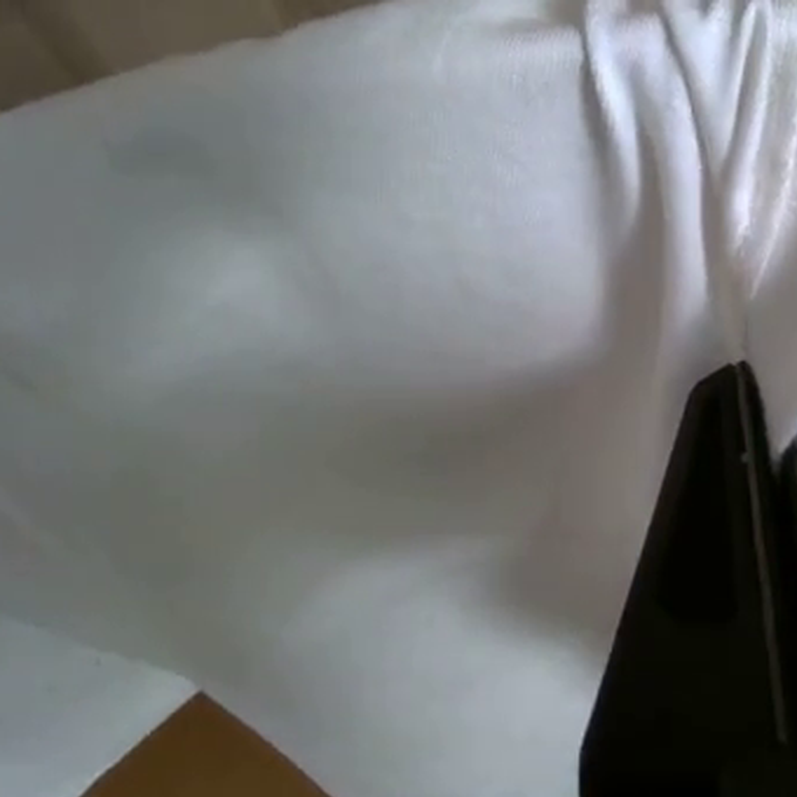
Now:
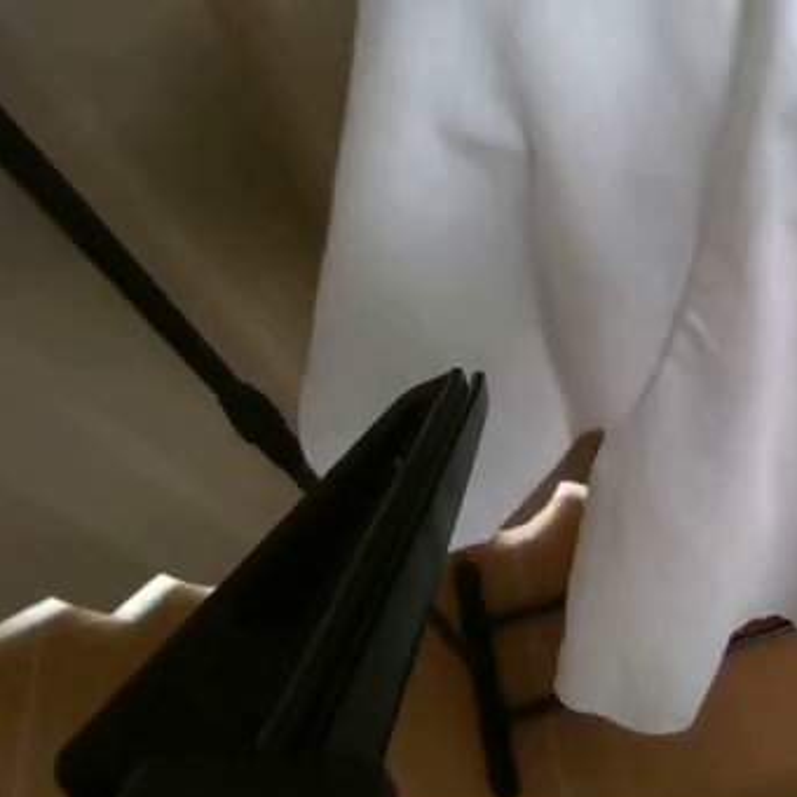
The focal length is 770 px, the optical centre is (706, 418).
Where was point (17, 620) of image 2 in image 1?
out of view
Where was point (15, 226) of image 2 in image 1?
out of view
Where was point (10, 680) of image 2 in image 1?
out of view
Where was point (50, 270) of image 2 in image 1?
out of view
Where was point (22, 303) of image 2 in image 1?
out of view
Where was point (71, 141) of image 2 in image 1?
out of view
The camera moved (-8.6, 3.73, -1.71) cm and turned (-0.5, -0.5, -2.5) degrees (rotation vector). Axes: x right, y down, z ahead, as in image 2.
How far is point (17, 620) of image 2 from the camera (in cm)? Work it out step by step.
Same point in image 1: out of view, so can't triangulate
Depth by eye ~ 137.6 cm
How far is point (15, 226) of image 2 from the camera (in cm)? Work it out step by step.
Same point in image 1: out of view, so can't triangulate
Depth by eye ~ 70.0 cm
